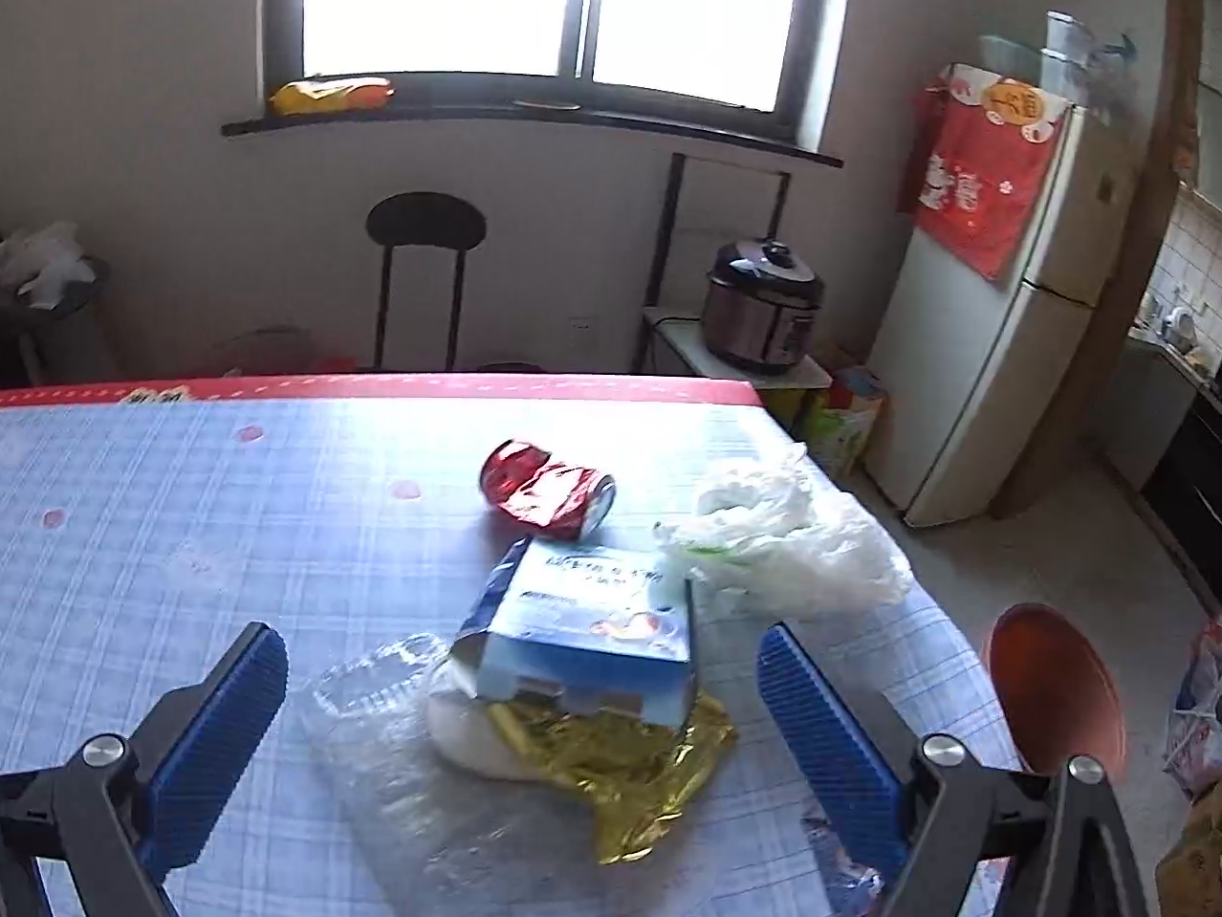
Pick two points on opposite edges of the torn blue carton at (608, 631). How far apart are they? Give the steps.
True span ≈ 12.7 cm
Edge pixels: (472, 612), (690, 644)
Apparent span = √((690 - 472)² + (644 - 612)²) = 220 px
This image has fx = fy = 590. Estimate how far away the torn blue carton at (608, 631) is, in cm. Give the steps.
Distance from the camera = focal length × true span / apparent span = 590 × 12.7 / 220 = 34.1 cm
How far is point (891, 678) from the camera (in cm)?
36.9
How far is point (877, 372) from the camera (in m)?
1.639
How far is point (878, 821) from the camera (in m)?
0.060
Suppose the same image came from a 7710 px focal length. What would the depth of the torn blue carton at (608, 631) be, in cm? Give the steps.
Distance from the camera = focal length × true span / apparent span = 7710 × 12.7 / 220 = 445.1 cm
